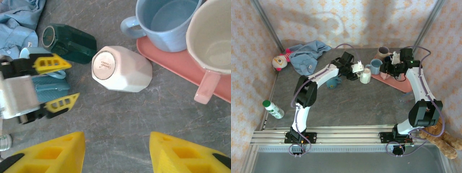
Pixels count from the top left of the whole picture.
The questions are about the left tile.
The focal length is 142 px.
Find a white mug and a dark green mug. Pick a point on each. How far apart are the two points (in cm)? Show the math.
White mug: pixel (121, 68), depth: about 20.8 cm
Dark green mug: pixel (71, 43), depth: about 30.5 cm
Difference in the image plane: about 12.5 cm
Depth difference = 30.5 - 20.8 = 9.7 cm
Straight-line distance = sqrt(difference in the image plane^2 + depth difference^2) = sqrt(12.5^2 + 9.7^2) = 15.8 cm
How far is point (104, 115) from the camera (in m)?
0.352
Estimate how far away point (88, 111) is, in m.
0.383
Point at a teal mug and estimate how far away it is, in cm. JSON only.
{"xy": [54, 85], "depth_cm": 36.5}
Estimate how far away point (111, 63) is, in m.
0.214
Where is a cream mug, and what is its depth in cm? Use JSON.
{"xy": [213, 36], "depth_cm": 21.0}
